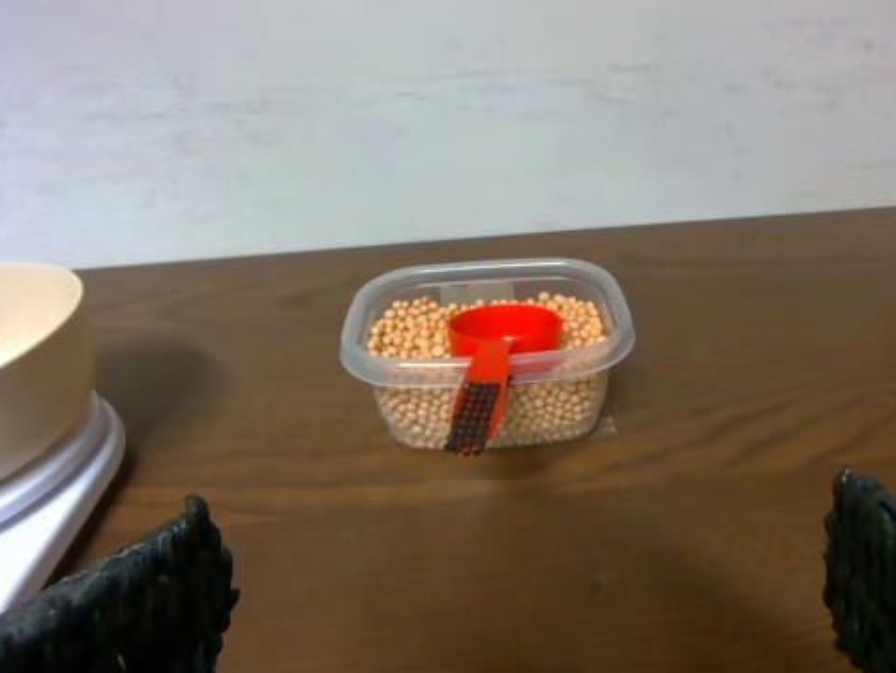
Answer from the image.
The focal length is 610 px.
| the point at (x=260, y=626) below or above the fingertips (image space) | below |
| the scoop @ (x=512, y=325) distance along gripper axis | 0.254 m |
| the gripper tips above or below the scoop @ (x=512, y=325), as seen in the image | below |
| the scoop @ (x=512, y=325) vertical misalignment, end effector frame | 0.072 m down |
